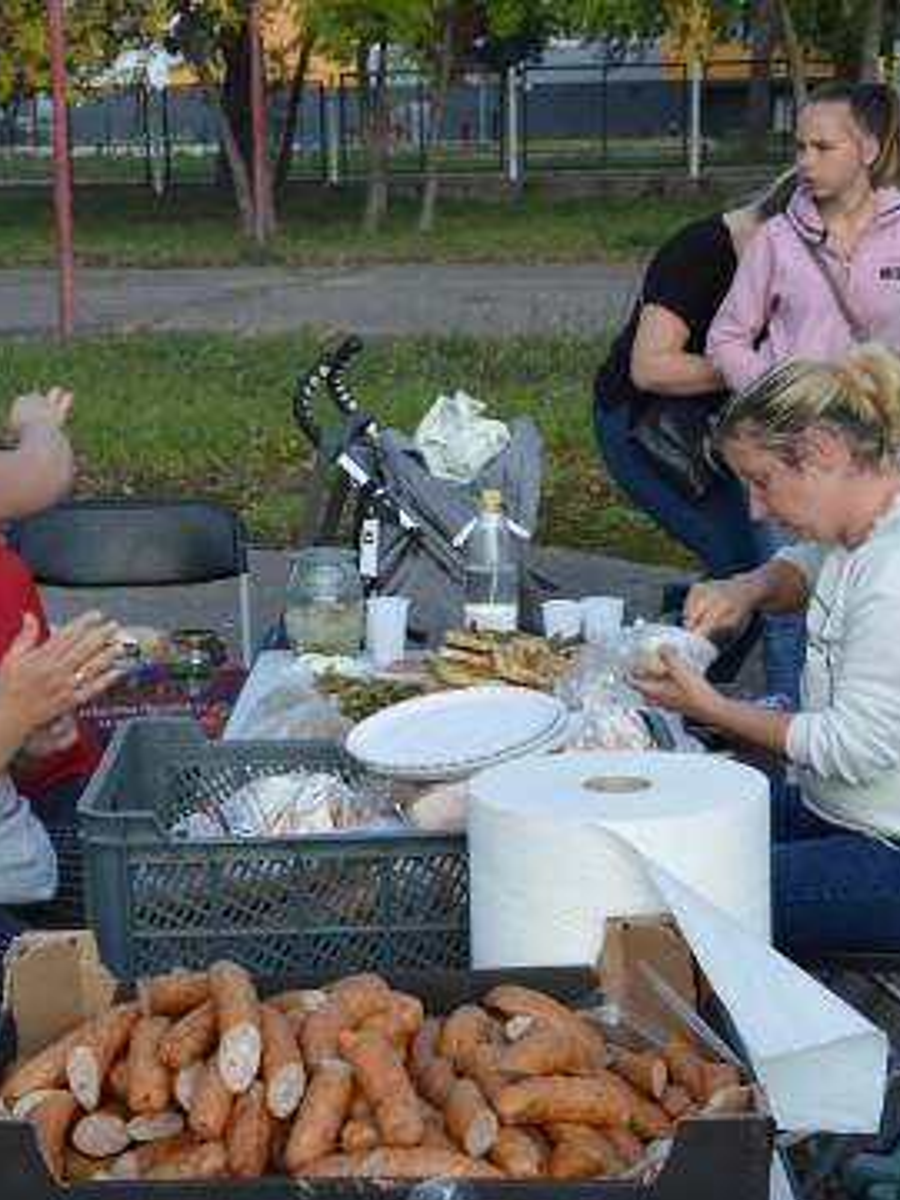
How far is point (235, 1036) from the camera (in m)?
2.379
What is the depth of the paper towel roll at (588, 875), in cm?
276.2
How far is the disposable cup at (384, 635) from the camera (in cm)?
469.5
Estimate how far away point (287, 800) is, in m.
3.420
